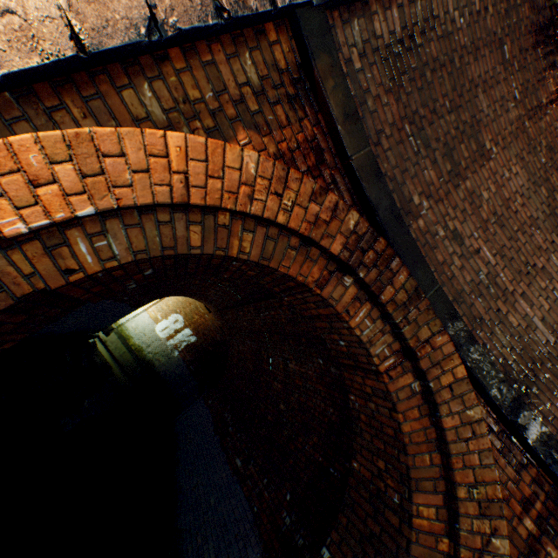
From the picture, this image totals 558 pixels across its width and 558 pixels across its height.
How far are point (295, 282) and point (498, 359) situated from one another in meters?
2.25

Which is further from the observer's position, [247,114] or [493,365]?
[493,365]

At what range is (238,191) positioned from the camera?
1803 mm

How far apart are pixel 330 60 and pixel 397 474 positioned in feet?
11.1

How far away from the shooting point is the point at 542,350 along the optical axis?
2.96 m

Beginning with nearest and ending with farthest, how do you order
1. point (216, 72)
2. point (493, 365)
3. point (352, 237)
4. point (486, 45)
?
point (216, 72) < point (352, 237) < point (493, 365) < point (486, 45)

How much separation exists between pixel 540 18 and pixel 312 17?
4.21 metres

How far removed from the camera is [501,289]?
3023mm

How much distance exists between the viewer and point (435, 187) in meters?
2.87

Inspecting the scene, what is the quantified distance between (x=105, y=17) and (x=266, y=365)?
7.50 m

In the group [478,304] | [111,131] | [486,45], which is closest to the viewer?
[111,131]

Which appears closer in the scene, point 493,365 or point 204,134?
point 204,134

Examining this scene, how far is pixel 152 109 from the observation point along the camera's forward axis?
5.39ft

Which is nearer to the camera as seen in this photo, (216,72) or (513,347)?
(216,72)

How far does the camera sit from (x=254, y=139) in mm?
1970

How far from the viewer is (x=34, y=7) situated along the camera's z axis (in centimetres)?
120

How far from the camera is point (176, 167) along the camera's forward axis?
1610 millimetres

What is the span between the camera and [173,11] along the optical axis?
146 centimetres

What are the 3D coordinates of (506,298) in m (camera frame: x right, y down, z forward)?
(2.47, 0.21, 3.02)

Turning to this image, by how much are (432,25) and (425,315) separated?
2.87 metres

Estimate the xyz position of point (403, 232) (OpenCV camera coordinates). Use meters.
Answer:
(1.11, -0.42, 2.49)

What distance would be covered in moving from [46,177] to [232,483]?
247 inches

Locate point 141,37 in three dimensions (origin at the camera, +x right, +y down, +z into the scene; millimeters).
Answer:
(-695, -1220, 1412)
